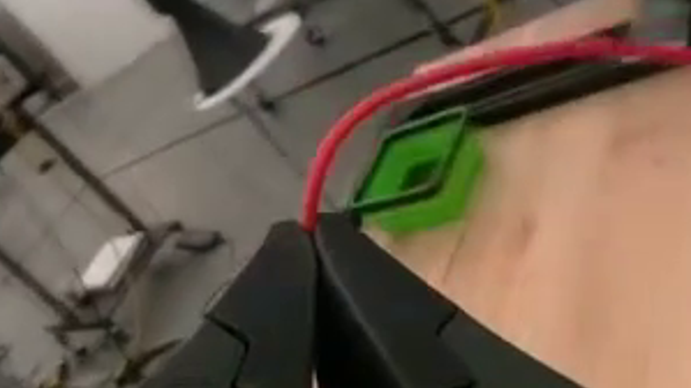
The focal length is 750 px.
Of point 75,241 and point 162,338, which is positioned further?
point 75,241

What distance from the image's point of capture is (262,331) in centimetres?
7.0

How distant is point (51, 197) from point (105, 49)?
1859 mm

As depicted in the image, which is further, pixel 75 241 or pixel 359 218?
pixel 75 241

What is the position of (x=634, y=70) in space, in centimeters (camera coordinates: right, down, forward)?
(25.0, -11.0, 68.3)

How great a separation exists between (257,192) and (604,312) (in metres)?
2.75

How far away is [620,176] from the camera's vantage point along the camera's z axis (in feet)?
2.00

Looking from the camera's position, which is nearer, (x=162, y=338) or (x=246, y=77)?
(x=246, y=77)

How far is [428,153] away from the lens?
773mm

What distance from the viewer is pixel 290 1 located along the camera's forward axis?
3.69 meters

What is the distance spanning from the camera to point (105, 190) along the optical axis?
3206 mm

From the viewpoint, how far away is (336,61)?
3.77m

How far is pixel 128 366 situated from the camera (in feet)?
9.11

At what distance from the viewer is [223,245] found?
119.32 inches

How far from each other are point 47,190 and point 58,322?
1.896 ft

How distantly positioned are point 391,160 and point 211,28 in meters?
1.47

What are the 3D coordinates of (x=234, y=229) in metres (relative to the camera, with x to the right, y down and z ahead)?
(-0.464, 0.146, 3.085)
